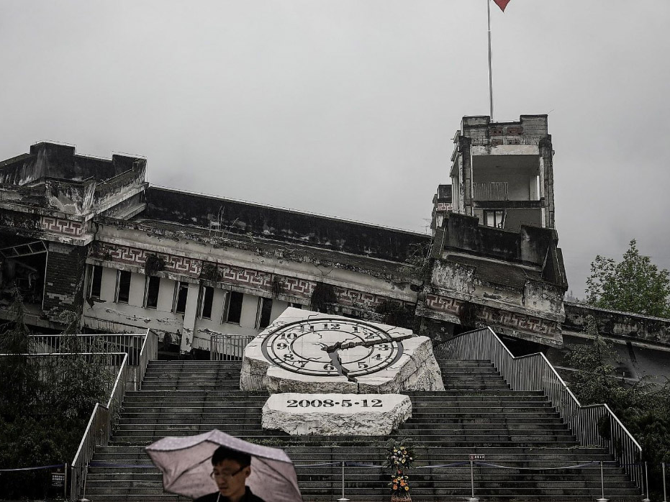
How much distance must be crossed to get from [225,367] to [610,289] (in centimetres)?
2158

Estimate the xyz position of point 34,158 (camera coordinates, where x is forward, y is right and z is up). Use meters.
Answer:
(36.53, -11.83, 3.64)

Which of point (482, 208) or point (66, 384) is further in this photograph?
point (482, 208)

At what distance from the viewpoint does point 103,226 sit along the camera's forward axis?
3026 centimetres

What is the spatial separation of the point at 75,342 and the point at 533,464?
11.0 metres

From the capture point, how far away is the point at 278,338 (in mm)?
23967

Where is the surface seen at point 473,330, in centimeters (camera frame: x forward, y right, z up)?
(2715, 404, -232)

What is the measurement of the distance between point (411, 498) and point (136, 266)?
15.7 metres

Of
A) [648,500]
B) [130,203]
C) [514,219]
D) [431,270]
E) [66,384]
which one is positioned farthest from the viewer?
[514,219]

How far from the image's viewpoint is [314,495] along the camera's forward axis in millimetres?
17074

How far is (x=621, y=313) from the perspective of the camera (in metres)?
28.9

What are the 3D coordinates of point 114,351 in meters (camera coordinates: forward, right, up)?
(24.97, -5.95, -2.70)

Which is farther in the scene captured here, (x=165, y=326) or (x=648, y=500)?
(x=165, y=326)

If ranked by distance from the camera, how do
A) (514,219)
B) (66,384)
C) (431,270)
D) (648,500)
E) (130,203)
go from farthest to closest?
(514,219)
(130,203)
(431,270)
(66,384)
(648,500)

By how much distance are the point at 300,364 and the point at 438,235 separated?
12461 millimetres

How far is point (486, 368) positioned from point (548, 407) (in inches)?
140

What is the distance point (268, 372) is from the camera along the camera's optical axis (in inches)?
859

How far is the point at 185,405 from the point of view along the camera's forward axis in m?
21.1

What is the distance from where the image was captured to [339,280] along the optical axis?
1162 inches

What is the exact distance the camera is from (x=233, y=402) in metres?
21.3

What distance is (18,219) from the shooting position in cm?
2899

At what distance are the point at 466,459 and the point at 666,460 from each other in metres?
3.74
